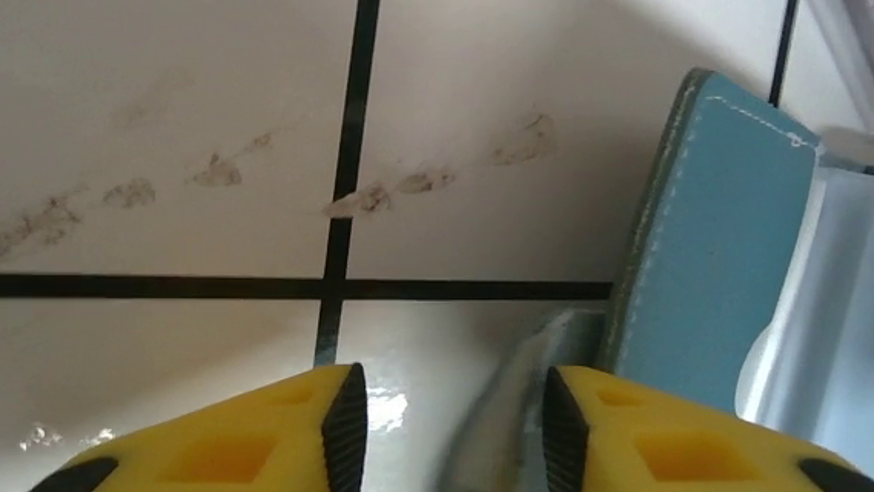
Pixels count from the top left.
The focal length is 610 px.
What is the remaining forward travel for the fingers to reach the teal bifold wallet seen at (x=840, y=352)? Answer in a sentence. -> Depth-wise, along the approach, the teal bifold wallet seen at (x=840, y=352) lies in front of the fingers by 1.6 in.
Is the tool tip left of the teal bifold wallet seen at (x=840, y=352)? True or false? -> true
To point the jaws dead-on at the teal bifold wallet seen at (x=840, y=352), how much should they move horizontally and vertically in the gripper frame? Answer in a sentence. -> The in-plane displacement from the gripper axis to the teal bifold wallet seen at (x=840, y=352) amounts to 3.6 in right and 1.2 in down.
